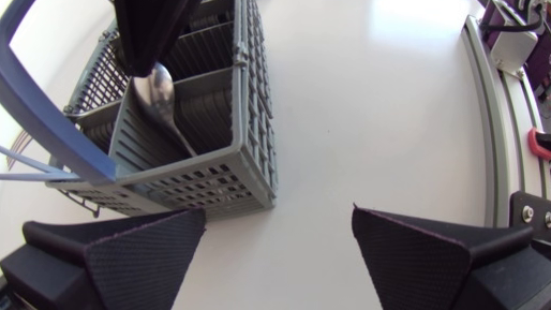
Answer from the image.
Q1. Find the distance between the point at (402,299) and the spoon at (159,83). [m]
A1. 0.161 meters

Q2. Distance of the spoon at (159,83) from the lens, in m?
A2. 0.131 meters

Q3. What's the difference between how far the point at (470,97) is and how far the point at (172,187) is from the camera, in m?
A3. 0.090 meters

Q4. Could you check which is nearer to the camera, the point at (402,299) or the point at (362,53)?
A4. the point at (402,299)

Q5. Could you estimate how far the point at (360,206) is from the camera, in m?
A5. 0.193 meters

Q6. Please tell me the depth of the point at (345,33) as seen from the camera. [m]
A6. 0.285 meters

